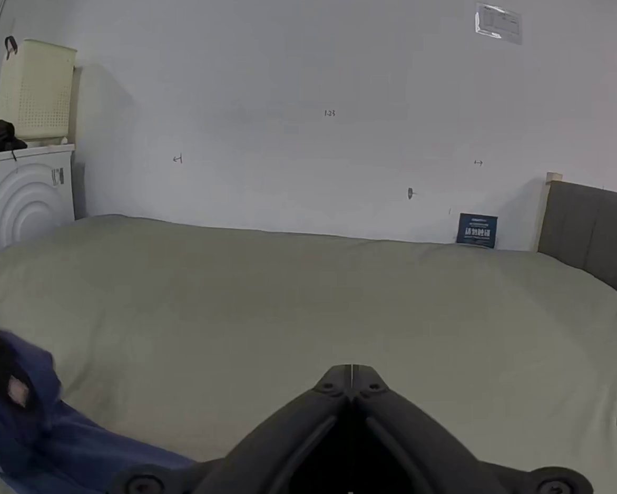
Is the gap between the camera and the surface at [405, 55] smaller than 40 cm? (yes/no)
no

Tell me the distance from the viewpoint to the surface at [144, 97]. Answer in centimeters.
about 113.9 cm

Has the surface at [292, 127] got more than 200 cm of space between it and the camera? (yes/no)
no

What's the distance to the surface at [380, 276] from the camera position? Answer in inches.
about 29.5 in

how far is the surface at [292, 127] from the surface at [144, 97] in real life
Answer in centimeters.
about 73.1 cm

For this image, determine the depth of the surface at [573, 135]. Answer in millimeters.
about 904 mm

